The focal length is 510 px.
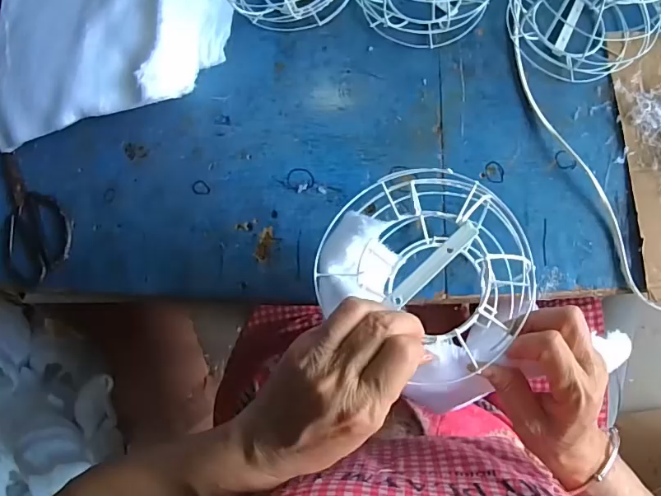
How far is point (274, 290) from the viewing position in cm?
45.4

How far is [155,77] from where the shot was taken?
42.3cm

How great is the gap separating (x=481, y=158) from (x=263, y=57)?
0.232 metres

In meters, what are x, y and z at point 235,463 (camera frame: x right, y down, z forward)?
(-0.059, 0.122, 0.270)

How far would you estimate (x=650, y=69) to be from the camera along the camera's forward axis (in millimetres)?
400

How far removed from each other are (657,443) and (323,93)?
77.2cm

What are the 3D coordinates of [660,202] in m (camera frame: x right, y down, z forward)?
(0.298, -0.039, 0.389)

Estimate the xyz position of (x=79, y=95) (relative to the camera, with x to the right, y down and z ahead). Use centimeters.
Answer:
(-25.0, -13.7, 43.2)

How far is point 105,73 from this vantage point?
42.6 cm

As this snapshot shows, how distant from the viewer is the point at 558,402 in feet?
0.827

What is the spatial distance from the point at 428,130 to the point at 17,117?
42.6cm

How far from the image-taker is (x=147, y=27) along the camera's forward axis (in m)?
0.416

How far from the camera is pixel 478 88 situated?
43.4 cm

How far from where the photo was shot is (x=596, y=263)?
1.314 feet

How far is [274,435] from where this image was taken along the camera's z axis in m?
0.261
